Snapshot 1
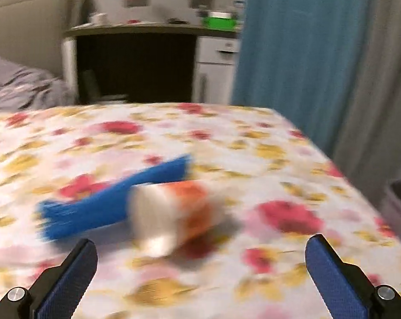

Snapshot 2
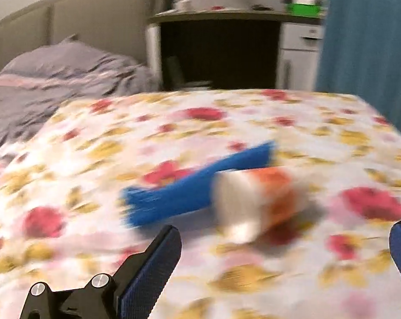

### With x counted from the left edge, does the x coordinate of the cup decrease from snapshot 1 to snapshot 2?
no

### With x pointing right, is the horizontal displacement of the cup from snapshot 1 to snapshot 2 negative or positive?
positive

